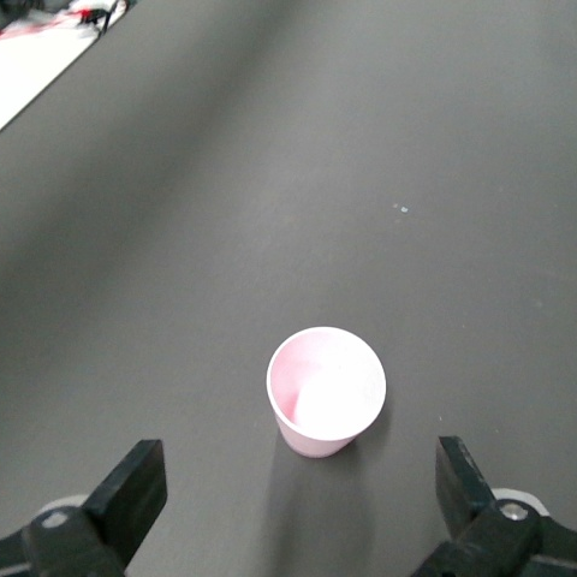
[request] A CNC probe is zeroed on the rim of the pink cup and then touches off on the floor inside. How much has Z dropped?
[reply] 77 mm
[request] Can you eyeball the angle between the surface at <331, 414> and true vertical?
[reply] 83 degrees
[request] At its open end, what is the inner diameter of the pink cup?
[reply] 70 mm
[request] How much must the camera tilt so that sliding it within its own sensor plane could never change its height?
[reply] 34 degrees
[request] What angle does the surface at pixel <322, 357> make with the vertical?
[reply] 5 degrees
